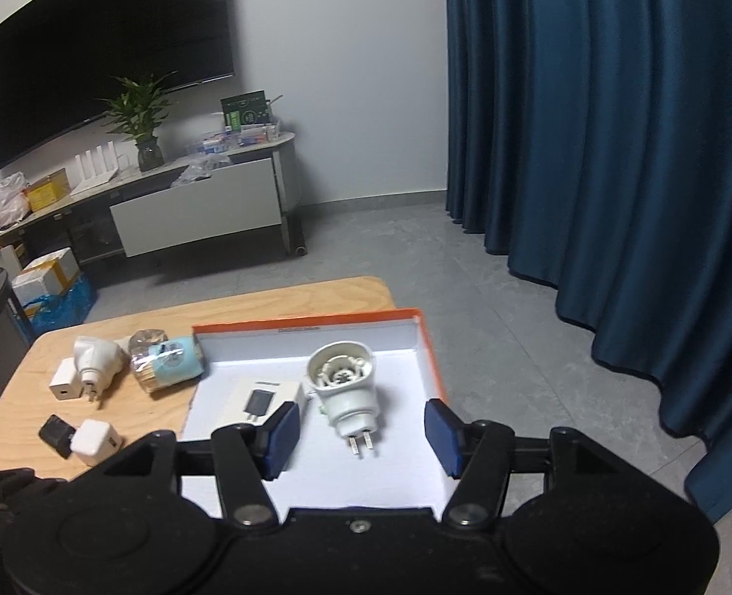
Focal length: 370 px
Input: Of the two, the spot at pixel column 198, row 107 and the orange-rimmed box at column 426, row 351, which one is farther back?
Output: the spot at pixel column 198, row 107
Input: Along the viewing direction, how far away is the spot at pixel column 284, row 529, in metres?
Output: approx. 0.052 m
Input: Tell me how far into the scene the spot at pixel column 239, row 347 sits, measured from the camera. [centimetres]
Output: approx. 35.6 cm
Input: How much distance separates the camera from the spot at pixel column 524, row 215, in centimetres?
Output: approx. 108.8 cm
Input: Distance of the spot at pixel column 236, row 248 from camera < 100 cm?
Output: no
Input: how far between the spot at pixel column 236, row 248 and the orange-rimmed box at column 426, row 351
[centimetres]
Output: approx. 137.6 cm
